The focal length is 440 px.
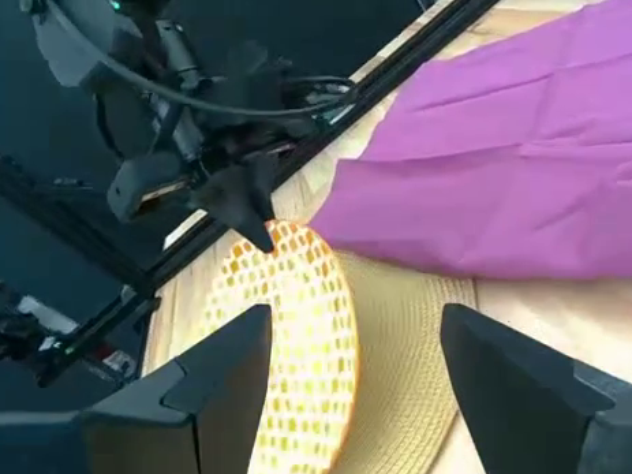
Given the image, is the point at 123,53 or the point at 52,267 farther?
the point at 52,267

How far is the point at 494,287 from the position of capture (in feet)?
1.04

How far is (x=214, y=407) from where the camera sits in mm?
63

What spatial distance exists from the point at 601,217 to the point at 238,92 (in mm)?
256

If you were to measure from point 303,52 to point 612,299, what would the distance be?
128.5 cm

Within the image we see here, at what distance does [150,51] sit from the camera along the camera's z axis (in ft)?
1.06

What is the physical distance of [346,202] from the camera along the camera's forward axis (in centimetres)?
51.2

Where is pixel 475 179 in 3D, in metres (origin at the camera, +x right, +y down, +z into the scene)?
(0.145, -0.052, 0.404)

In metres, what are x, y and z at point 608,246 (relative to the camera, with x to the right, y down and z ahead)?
(0.171, 0.006, 0.258)

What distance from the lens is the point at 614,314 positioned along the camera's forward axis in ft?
0.82

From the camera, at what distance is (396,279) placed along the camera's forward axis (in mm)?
381

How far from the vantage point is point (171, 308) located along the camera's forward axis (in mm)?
649

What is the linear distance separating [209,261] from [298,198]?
0.17 m

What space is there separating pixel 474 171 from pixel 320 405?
0.26 meters

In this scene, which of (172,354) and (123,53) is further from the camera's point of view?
(172,354)

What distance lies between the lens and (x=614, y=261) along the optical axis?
0.830ft

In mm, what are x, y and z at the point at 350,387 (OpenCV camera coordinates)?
(21, 94, 275)

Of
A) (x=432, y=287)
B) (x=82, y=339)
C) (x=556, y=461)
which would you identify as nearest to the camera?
(x=556, y=461)

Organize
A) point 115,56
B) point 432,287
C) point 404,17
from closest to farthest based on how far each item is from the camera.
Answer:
point 115,56, point 432,287, point 404,17

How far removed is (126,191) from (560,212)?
31.1cm

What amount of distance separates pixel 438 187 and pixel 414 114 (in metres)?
0.17

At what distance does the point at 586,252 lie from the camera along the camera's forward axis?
0.27 m

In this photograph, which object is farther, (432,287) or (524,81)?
(524,81)
